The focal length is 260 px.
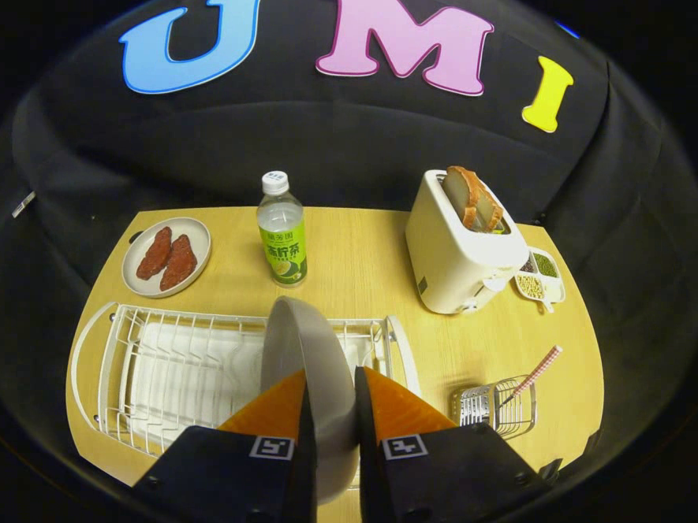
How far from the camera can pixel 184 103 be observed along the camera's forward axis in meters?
0.332

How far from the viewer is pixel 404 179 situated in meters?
0.582

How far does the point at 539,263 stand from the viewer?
48.4 centimetres

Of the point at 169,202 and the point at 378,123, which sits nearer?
the point at 378,123

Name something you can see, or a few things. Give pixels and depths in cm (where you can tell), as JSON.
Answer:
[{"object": "spoon", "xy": [535, 374], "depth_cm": 22.5}, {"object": "counter", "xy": [380, 250], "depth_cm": 48.5}, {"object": "plate", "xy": [304, 353]}, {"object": "dish rack", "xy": [143, 368], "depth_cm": 27.4}]

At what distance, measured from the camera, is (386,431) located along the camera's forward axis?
0.247ft

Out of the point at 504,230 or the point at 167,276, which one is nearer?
the point at 504,230

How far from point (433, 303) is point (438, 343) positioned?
74 mm

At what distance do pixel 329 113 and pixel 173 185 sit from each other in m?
0.415

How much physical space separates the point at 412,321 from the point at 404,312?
0.87 inches

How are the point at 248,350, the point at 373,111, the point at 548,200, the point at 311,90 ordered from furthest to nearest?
the point at 548,200 > the point at 373,111 > the point at 311,90 > the point at 248,350

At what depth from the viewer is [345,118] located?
1.429 ft

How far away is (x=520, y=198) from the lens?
683 millimetres

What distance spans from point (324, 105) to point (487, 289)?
46.1 cm

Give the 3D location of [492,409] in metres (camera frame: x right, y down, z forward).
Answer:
(0.213, 0.246, 0.272)

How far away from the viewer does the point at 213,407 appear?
0.259 meters

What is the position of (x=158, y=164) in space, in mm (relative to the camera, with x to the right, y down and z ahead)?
(-439, -266, 440)

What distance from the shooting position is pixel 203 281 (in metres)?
0.401
